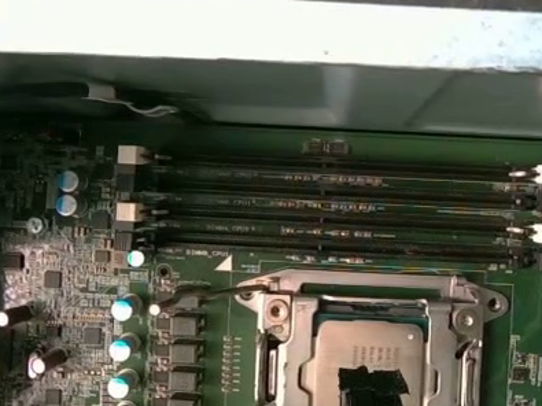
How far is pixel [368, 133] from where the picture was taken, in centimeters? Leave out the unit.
19.7
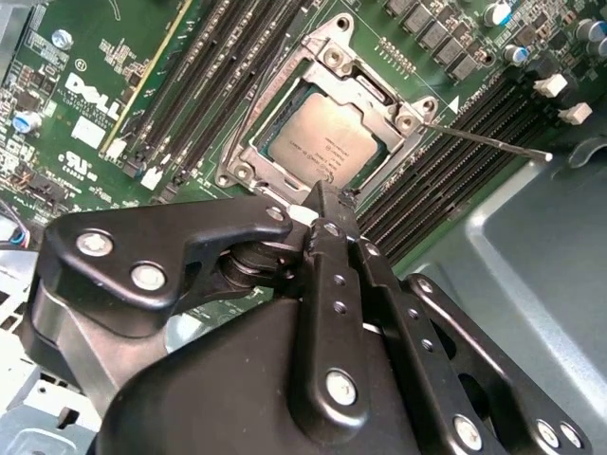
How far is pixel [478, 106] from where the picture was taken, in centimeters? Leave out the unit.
17.8
